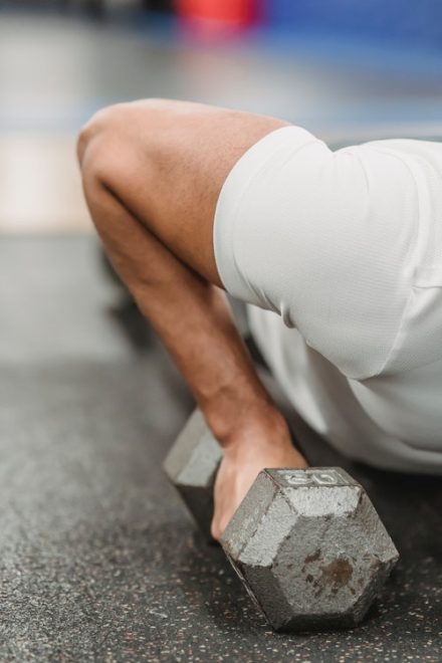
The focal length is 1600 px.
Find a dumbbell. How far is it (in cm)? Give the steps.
Position in the image: (290, 536)
Edge pixels: (174, 446), (373, 599)
Apparent size = √((373 − 174)² + (599 − 446)²) = 251 px
True size ≈ 24.0 cm
Depth = focal length × true size / apparent size = 1600 × 24.0 / 251 = 153.0 cm
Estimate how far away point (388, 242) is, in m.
1.497
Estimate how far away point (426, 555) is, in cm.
176.3
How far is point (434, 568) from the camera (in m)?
1.727
